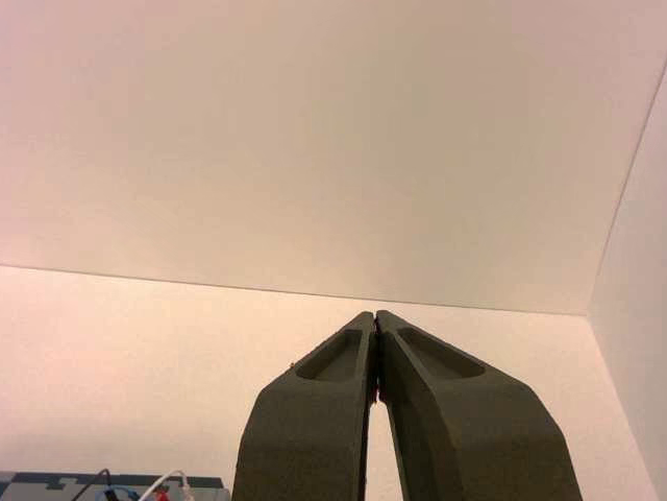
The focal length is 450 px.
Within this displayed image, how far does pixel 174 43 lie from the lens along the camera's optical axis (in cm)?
59.4

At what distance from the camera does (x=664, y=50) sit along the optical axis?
502mm

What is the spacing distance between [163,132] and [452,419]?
26.99 inches

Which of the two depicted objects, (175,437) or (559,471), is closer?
(559,471)

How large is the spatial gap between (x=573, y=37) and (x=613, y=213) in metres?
0.25

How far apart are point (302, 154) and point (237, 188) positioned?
0.12 m

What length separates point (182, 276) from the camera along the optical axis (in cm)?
81.2

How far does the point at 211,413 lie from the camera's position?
0.58m

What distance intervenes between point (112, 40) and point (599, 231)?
735 mm

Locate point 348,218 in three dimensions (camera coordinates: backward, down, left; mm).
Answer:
(-688, -49, -24)

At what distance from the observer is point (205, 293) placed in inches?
30.93

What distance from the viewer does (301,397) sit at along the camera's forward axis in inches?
3.25

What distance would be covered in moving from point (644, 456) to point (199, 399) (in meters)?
0.55

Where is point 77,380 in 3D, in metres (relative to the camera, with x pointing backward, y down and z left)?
(-0.637, 0.184, 0.361)

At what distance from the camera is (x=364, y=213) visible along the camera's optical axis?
67.8cm

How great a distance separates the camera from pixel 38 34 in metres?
0.62

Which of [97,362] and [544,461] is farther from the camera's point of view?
[97,362]

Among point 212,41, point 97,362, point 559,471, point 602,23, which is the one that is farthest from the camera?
point 97,362

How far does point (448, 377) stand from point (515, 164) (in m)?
0.57

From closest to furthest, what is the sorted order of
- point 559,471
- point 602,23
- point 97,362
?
point 559,471 < point 602,23 < point 97,362

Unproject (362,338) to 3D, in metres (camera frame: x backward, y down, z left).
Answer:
(-0.115, 0.023, -0.007)

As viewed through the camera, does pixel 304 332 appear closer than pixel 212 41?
No

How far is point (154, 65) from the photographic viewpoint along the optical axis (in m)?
0.61
